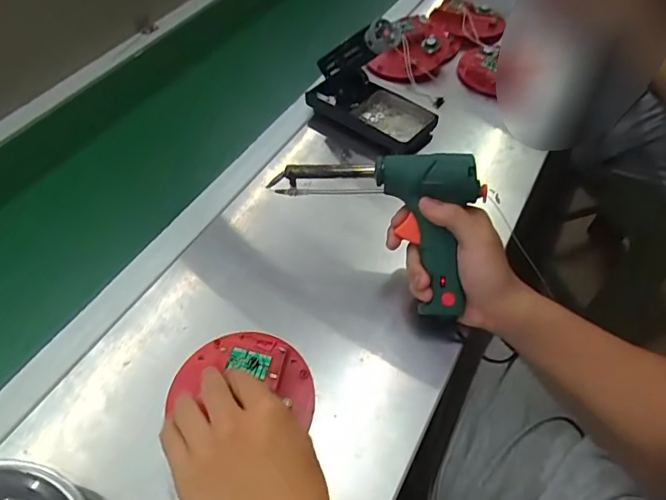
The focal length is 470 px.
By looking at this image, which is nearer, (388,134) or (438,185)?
(438,185)

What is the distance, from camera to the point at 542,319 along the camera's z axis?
40.8 centimetres

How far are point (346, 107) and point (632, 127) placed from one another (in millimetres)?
566

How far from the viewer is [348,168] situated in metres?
0.424

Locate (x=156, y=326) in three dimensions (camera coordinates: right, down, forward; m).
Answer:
(-0.168, 0.073, 0.446)

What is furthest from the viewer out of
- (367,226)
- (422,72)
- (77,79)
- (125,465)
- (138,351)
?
(77,79)

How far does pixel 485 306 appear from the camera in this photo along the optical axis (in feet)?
1.316

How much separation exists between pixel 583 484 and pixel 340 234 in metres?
0.356

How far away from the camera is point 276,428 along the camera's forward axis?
0.967 feet

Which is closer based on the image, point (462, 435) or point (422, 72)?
point (462, 435)

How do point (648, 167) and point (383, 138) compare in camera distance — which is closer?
point (383, 138)

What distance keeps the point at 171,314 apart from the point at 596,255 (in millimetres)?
1164

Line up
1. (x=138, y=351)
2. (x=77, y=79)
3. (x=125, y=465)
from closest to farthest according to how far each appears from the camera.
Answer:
(x=125, y=465)
(x=138, y=351)
(x=77, y=79)

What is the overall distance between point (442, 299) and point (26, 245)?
917 mm

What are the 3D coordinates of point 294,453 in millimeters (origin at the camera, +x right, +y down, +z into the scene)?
(-25, 131, 300)

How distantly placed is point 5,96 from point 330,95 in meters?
0.818

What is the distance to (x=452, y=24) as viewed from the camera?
2.524 feet

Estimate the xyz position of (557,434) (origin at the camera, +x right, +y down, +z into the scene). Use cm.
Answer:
(24.5, 20.0, 50.6)

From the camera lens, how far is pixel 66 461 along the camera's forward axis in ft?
1.220

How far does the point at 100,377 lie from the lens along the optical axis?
0.415m

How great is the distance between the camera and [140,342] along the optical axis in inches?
17.21

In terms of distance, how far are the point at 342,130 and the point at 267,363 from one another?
1.150ft

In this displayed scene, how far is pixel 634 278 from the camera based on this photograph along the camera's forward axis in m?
0.974
